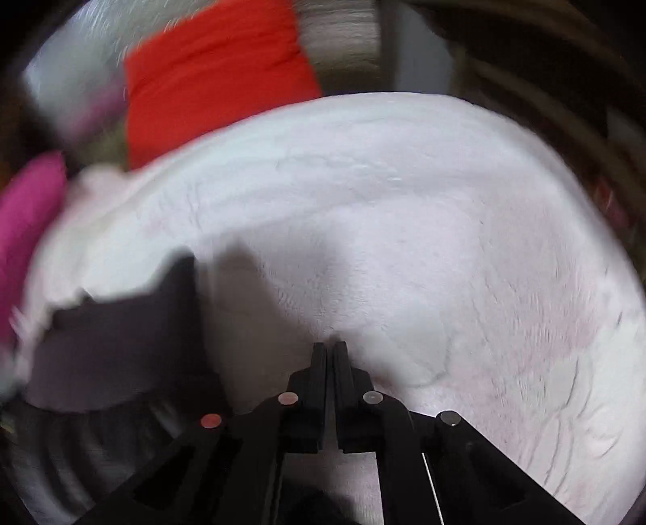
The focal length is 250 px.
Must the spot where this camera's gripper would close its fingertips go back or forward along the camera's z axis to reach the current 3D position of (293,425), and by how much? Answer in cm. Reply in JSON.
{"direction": "back", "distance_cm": 5.9}

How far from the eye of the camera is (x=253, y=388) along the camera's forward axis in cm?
11.8

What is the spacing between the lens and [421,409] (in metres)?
0.104

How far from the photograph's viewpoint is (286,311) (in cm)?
13.9

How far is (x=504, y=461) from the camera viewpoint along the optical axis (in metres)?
0.043

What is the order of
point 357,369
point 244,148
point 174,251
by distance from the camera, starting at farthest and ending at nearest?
point 244,148 → point 174,251 → point 357,369

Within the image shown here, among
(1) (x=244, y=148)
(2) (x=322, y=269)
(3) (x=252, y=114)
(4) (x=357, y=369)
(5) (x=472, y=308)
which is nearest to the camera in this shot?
(4) (x=357, y=369)

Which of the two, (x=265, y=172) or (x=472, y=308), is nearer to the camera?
(x=472, y=308)

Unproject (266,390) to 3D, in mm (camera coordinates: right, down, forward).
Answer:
(-30, 54, 117)

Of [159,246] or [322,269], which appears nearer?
[322,269]

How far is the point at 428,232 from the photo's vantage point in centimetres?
14.7

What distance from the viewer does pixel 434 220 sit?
0.150m

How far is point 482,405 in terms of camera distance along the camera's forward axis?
98 mm

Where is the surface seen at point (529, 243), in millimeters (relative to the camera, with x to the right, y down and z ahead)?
(143, -28, 131)

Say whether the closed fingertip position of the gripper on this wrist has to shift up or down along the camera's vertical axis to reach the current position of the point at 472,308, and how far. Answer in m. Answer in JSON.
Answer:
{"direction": "up", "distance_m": 0.023}

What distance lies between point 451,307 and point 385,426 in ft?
0.277

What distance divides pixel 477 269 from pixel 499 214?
56mm

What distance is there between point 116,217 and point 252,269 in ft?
0.956

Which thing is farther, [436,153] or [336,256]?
[436,153]

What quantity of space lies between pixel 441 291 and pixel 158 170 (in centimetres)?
38.8

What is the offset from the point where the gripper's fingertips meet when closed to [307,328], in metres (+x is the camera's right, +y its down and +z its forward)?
(-0.011, -0.013, 0.002)

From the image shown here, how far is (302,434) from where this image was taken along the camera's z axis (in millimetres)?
67

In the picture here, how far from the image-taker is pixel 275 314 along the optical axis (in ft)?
0.456

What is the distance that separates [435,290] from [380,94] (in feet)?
1.094

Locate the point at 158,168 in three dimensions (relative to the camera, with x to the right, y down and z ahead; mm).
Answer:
(-251, -174, 283)

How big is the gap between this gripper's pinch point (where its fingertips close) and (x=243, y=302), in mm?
60

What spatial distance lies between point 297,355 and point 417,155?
19.0 centimetres
